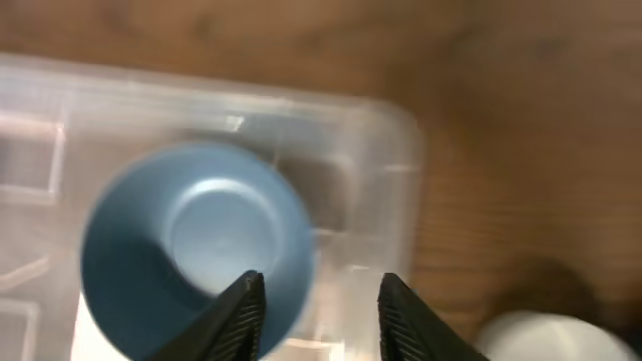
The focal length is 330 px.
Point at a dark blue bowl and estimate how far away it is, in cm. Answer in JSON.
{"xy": [196, 250], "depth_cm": 29.0}
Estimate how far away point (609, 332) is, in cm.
30.1
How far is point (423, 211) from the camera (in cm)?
31.0
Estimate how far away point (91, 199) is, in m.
0.31
